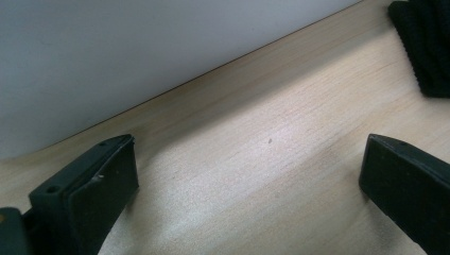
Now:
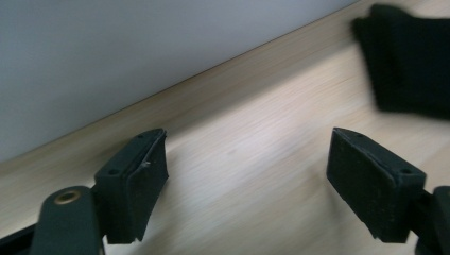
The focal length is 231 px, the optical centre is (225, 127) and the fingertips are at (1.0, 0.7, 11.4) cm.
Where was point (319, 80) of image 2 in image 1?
[360, 65]
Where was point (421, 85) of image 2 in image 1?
out of view
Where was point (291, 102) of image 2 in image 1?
[328, 90]
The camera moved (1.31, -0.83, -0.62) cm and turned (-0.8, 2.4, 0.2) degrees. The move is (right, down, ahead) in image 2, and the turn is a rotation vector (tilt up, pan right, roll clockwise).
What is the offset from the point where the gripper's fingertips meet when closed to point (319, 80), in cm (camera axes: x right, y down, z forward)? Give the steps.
In image 1: (360, 65)
Lens distortion: small
Corrected for the turn = (360, 65) rotated by (0.8, -2.4, -0.2) degrees = (348, 63)
Shift in x = 348 - 319 = 29 px
Pixels from centre = 348 - 225 = 123 px
Depth = (focal length * move right - pixels from centre * move ahead) / shift = (231 * 1.31 - 123 * (-0.62)) / 29 = (302.61 - (-76.26)) / 29 = 378.87 / 29 = 13.1 cm
Right of the camera = (x - centre x) * depth / focal length = (319 - 225) * 13.1 / 231 = 5.3 cm
Down from the camera = (y - centre y) * depth / focal length = (80 - 127) * 13.1 / 231 = -2.7 cm
Offset = (right, down, depth) - fingertips = (5.3, -2.7, 13.1) - (1.0, 0.7, 11.4) = (4.3, -3.4, 1.7) cm
Between the fingers? no
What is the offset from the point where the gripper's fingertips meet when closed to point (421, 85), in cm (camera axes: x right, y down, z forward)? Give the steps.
In image 1: out of view, so can't triangulate
Depth by eye ≈ 13.1 cm
Right of the camera ≈ 11.3 cm
Down from the camera ≈ -2.4 cm
Offset = (right, down, depth) - fingertips = (11.3, -2.4, 13.1) - (1.0, 0.7, 11.4) = (10.3, -3.1, 1.7) cm
Between the fingers? no
